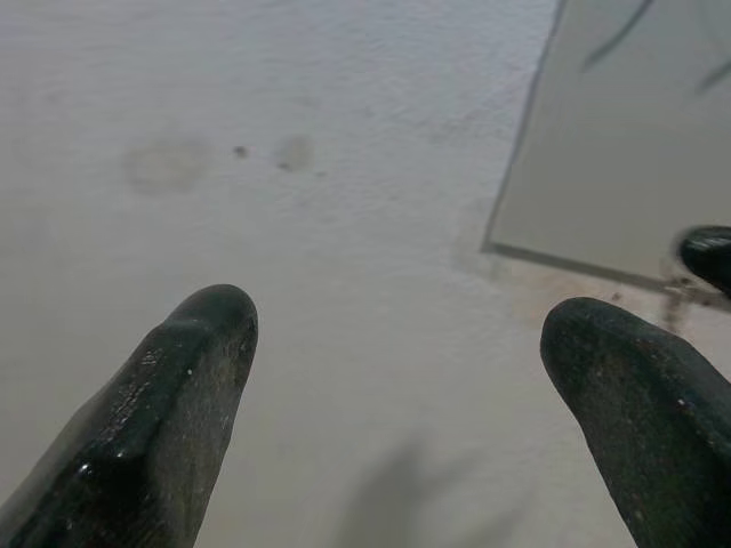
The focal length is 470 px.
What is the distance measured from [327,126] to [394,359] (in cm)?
18.2

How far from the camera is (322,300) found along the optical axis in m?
0.362

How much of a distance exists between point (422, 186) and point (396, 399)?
17.3 cm

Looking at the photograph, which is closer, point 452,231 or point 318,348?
point 452,231

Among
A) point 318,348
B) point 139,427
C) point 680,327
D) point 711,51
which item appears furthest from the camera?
point 318,348

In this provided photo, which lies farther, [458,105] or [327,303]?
[327,303]

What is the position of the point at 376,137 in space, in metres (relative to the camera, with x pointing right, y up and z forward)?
(0.004, 0.091, 0.312)

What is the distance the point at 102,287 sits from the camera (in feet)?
1.329

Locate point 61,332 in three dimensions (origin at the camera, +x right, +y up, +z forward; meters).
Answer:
(-0.290, -0.056, 0.434)

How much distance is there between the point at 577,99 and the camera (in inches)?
10.99

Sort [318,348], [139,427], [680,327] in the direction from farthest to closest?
1. [318,348]
2. [680,327]
3. [139,427]

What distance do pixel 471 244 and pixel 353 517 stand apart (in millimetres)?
286

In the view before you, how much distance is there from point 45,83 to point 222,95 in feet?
0.479

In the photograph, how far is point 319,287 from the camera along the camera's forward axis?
0.359 metres

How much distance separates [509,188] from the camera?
304 millimetres

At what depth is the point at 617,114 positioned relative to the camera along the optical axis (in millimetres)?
277

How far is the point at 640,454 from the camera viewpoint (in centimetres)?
7.2

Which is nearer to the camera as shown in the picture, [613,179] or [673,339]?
[673,339]

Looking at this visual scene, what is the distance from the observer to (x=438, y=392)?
36.8cm

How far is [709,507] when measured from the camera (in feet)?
0.197

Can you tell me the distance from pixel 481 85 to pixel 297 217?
155 mm

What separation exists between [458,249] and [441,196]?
0.128 ft

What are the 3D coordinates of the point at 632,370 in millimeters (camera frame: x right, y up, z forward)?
(42, -16, 74)
